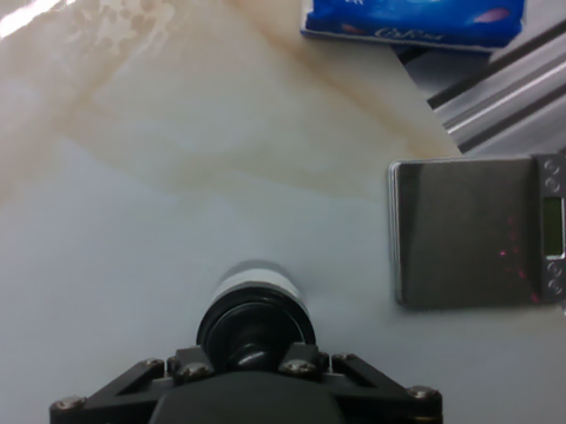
If I'm looking through this camera, how far away is the surface at column 541, row 45 (cm)? Answer in a sentence.
Seen from the camera, the surface at column 541, row 45 lies at a depth of 40.0 centimetres.
Please report the distance between the lens and the surface at column 521, row 320. Use cm. Answer in a sentence.
The range from the camera to the surface at column 521, row 320 is 40.5 centimetres.
Checking: how far is the surface at column 486, row 309 from my camera right now (cm)? Answer in a sentence.
Relative to the camera, the surface at column 486, row 309 sits at a depth of 40.3 centimetres.
